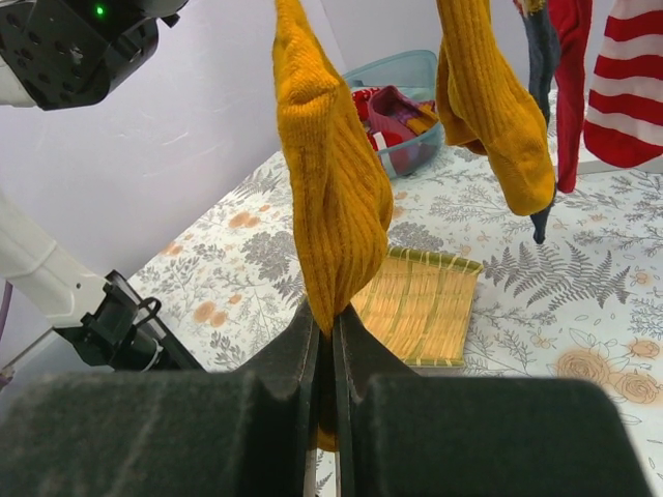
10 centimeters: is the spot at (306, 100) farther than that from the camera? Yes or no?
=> no
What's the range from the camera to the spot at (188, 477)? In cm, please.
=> about 3.0 centimeters
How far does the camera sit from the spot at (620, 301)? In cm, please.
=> about 39.3 centimeters
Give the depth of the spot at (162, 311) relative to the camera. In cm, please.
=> about 67.8 centimeters
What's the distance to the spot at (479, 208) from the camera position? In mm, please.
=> about 556 millimeters
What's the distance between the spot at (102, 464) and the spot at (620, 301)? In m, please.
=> about 0.471 meters
